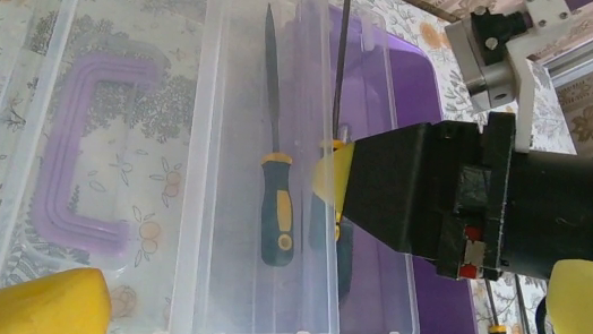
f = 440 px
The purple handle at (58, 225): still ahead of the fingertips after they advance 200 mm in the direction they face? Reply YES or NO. NO
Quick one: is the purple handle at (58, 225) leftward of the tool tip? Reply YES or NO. YES
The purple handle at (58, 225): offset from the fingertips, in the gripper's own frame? left by 150 mm, down by 87 mm and forward by 127 mm
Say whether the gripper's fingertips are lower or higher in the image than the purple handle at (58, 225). lower
